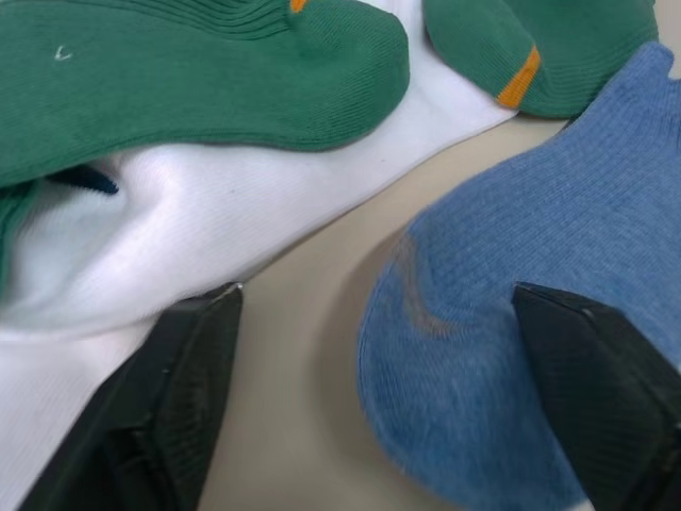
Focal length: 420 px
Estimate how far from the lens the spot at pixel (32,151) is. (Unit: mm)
Looking through the camera, the spot at pixel (32,151) is about 84 millimeters away.
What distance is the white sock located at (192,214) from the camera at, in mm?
The depth of the white sock located at (192,214) is 96 millimeters.
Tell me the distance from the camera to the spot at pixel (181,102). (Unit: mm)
The z-distance from the camera to the spot at pixel (181,102) is 100 millimeters.
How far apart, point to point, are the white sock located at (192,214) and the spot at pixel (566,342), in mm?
Straight-line distance, the white sock located at (192,214) to the spot at pixel (566,342): 82 millimeters.
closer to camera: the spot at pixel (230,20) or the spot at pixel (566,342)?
Of the two, the spot at pixel (230,20) and the spot at pixel (566,342), the one nearest the camera is the spot at pixel (566,342).
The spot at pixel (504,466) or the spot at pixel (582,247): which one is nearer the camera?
In the depth comparison of the spot at pixel (504,466) and the spot at pixel (582,247), the closer one is the spot at pixel (504,466).
